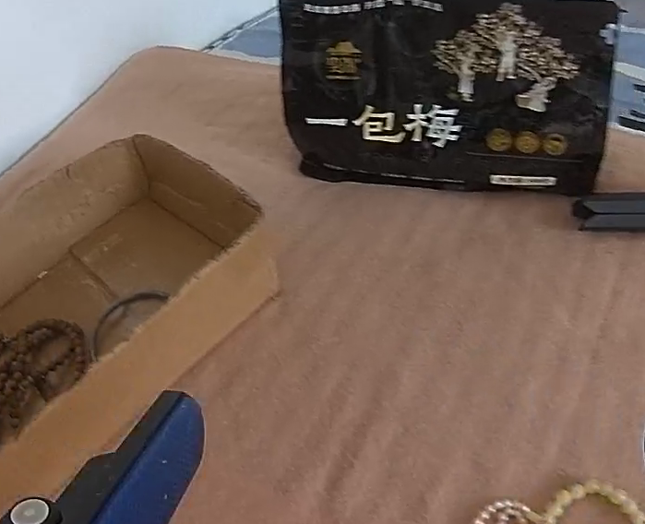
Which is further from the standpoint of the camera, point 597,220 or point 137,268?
point 137,268

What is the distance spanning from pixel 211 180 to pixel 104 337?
0.402ft

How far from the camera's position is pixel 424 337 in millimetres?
325

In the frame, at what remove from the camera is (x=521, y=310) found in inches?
12.92

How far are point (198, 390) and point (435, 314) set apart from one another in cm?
14.7

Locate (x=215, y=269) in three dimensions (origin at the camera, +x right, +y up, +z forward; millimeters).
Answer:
(-57, -4, 300)

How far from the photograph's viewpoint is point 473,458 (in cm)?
26.6

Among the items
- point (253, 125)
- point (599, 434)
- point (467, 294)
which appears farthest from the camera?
point (253, 125)

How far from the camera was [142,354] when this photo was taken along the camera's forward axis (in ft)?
0.930

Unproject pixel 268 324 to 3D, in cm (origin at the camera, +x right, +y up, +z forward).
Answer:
(-3.4, -3.8, 34.8)

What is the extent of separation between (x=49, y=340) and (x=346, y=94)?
0.267 metres

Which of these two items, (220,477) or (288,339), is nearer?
(220,477)

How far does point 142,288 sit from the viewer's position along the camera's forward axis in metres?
0.372

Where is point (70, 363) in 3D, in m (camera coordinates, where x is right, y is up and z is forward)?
(-0.161, -0.064, 0.331)

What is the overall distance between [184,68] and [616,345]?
0.518m

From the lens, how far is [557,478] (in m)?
0.249

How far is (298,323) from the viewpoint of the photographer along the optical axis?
34.4 cm

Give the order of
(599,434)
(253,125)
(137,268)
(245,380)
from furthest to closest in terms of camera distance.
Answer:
1. (253,125)
2. (137,268)
3. (245,380)
4. (599,434)

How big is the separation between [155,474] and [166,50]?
2.016ft

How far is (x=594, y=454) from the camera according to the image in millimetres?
254

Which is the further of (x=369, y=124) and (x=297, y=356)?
(x=369, y=124)

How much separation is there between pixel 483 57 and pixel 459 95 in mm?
34

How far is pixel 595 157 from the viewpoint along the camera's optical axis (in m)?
0.362
